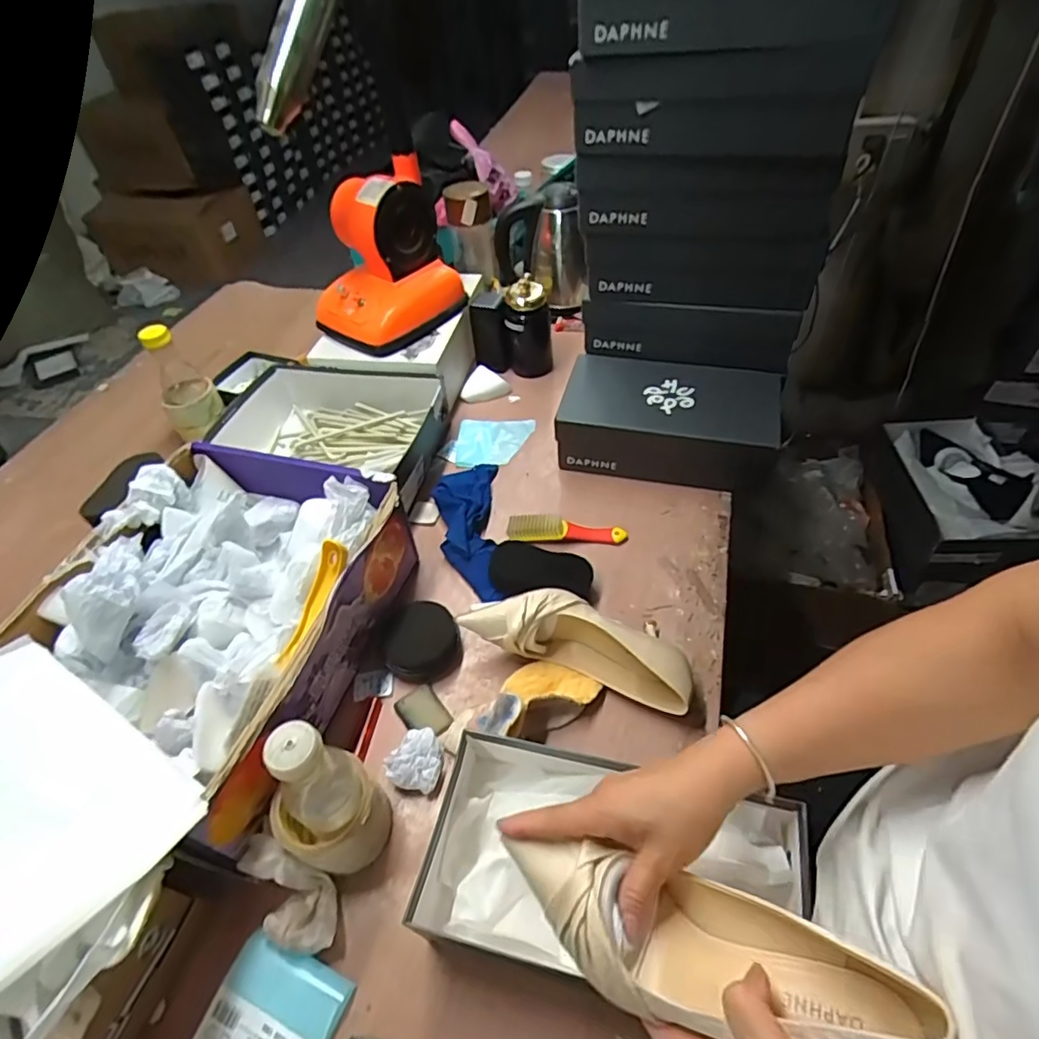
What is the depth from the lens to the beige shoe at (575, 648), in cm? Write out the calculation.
Edge pixels: (457, 617), (690, 708)
True size across the line of sight: about 27.7 cm
Size in pixels = sqrt((690 - 457)^2 + (708 - 617)^2) = 250 px
Focal length: about 580 px
Depth = focal length * true size / size in pixels = 580 * 27.7 / 250 = 64.3 cm
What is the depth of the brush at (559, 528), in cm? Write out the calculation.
Edge pixels: (507, 527), (626, 531)
True size across the line of sight: about 16.0 cm
Size in pixels = sqrt((626 - 507)^2 + (531 - 527)^2) = 119 px
Depth = focal length * true size / size in pixels = 580 * 16.0 / 119 = 78.0 cm
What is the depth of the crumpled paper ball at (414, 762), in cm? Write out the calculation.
Edge pixels: (424, 727), (424, 796)
True size across the line of sight: about 7.0 cm
Size in pixels = 796 - 727 = 69 px
Depth = focal length * true size / size in pixels = 580 * 7.0 / 69 = 58.8 cm
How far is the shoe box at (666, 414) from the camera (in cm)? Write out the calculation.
Edge pixels: (555, 415), (781, 438)
True size across the line of sight: about 33.5 cm
Size in pixels = sqrt((781 - 555)^2 + (438 - 415)^2) = 227 px
Depth = focal length * true size / size in pixels = 580 * 33.5 / 227 = 85.6 cm
